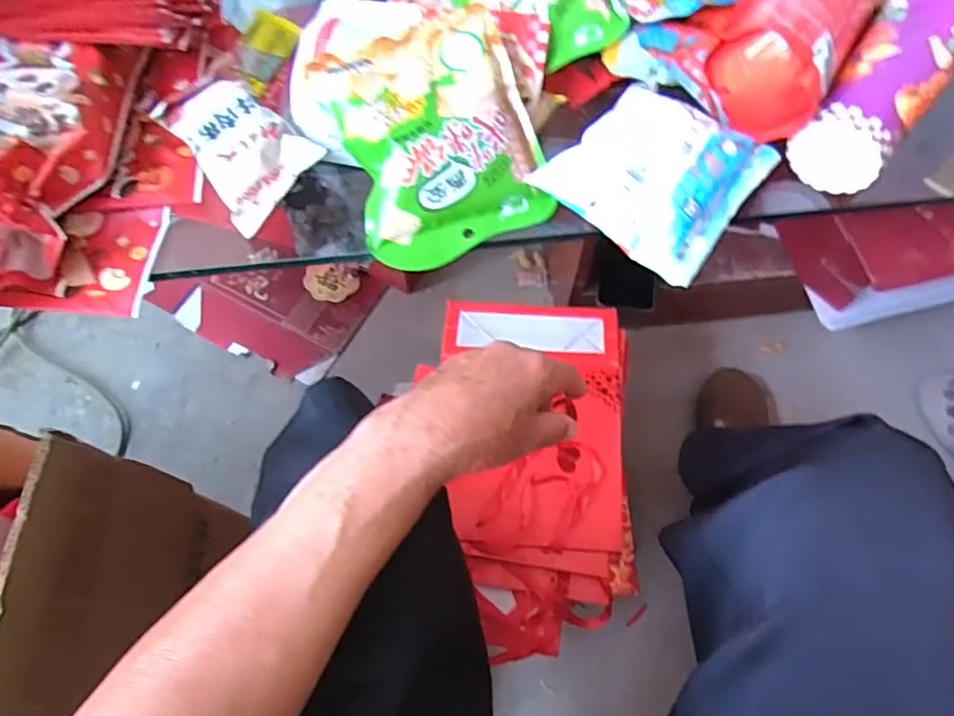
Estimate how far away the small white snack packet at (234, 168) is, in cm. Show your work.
Endpoints: (172, 108), (281, 201)
Physical size ~ 9.9 cm
Size in the image = sqrt((281 - 172)**2 + (201 - 108)**2) = 143 px
Focal length ~ 610 px
Distance = focal length * physical size / size in the image = 610 * 9.9 / 143 = 42.2 cm
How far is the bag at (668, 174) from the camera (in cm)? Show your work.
Endpoints: (539, 167), (694, 280)
Physical size ~ 12.5 cm
Size in the image = sqrt((694 - 539)**2 + (280 - 167)**2) = 192 px
Distance = focal length * physical size / size in the image = 610 * 12.5 / 192 = 39.7 cm
